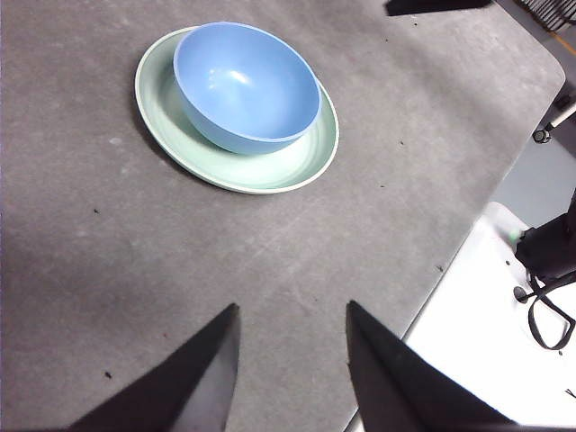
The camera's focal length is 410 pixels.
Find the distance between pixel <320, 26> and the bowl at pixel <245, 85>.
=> I'd say 181 mm.
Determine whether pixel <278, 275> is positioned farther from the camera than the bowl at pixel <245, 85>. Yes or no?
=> no
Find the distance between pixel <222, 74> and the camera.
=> 420 mm.
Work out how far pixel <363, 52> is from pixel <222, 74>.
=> About 225 mm.
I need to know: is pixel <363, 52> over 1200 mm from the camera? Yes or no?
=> no
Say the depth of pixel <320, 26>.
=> The depth is 541 mm.
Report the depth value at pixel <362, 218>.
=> Looks like 419 mm.
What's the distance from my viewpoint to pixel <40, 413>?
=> Approximately 248 mm.
